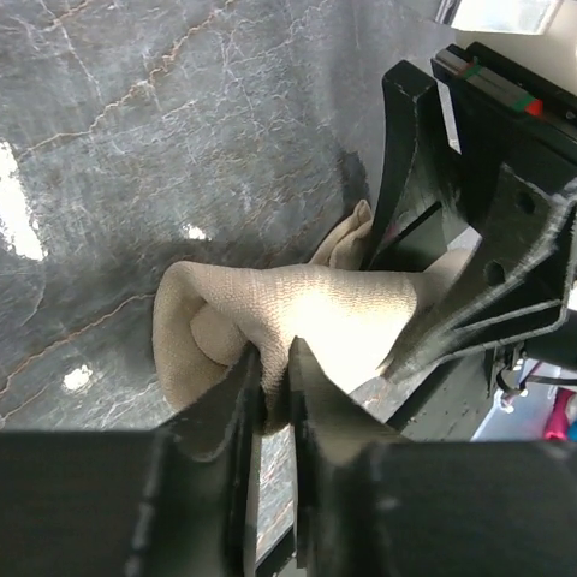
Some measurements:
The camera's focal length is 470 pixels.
Is the gripper to the left of the beige cloth napkin located at (350, 313) in the image? Answer yes or no.
Yes.
How far does the camera sit from the beige cloth napkin located at (350, 313)? Tell me briefly.
16.6 cm or so.
